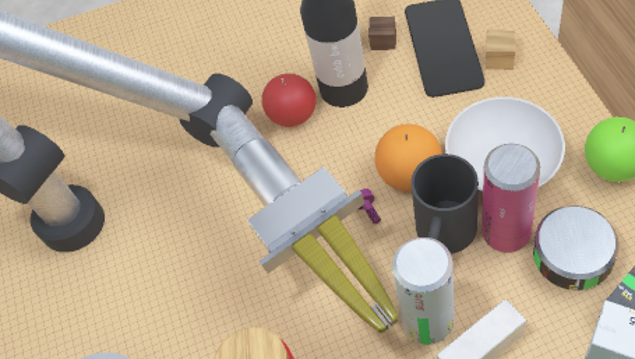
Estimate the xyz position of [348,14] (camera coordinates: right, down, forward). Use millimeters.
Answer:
(33, -176, 848)

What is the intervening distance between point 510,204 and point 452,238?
89mm

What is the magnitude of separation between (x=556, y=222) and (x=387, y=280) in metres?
0.186

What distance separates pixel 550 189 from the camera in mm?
857

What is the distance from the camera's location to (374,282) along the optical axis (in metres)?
0.716

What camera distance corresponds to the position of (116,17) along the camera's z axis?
1102mm

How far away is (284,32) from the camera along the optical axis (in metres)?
1.043

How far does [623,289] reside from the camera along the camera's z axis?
74.1 cm

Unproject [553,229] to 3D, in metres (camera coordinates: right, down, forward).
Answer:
(0.241, 0.052, 0.792)

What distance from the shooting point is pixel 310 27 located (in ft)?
2.811

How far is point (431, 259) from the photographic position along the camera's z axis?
68.8cm

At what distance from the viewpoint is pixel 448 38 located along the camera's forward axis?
3.235 ft
